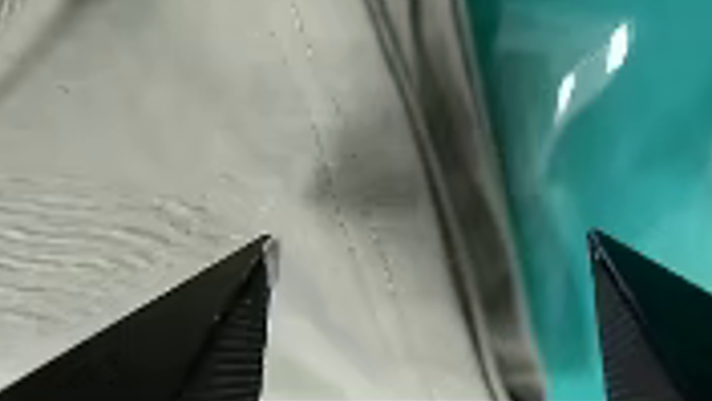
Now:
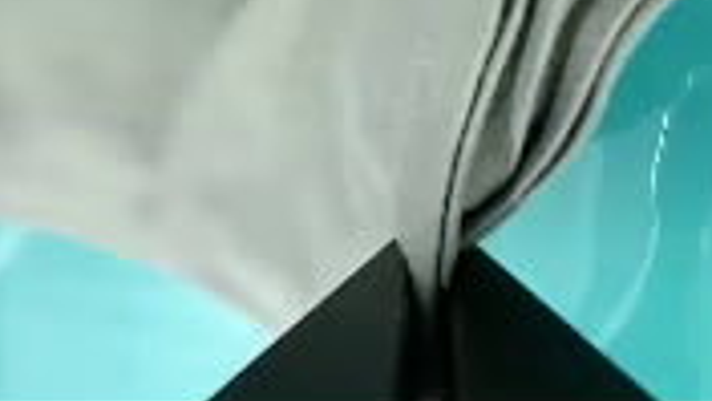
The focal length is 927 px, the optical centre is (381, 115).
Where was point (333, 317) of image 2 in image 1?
on the gripper
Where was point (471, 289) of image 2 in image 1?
on the gripper
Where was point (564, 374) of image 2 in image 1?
on the gripper
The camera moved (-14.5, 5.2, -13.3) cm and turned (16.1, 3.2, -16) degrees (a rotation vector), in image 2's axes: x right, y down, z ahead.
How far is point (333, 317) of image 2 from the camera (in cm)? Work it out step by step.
In image 1: it moves with the camera, so can't triangulate
Depth by eye ~ 12.9 cm
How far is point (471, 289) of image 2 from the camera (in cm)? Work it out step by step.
In image 1: it moves with the camera, so can't triangulate
Depth by eye ~ 14.4 cm
